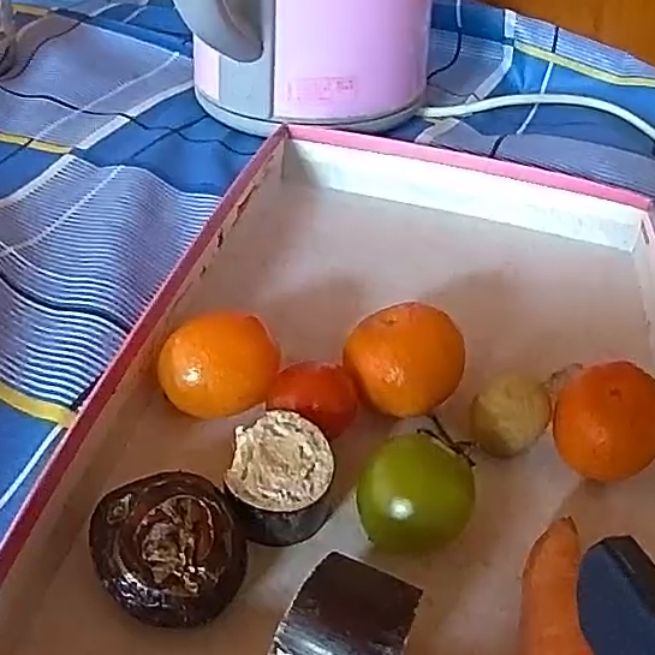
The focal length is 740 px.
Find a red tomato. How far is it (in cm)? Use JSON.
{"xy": [316, 398], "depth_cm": 22.1}
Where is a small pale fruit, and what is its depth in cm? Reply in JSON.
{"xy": [511, 412], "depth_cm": 22.6}
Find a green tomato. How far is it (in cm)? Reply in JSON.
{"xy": [415, 494], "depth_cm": 19.2}
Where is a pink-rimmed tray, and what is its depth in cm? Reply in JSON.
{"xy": [641, 242], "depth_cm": 32.0}
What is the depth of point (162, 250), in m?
0.321
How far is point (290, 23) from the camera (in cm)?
36.2
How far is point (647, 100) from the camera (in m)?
0.487
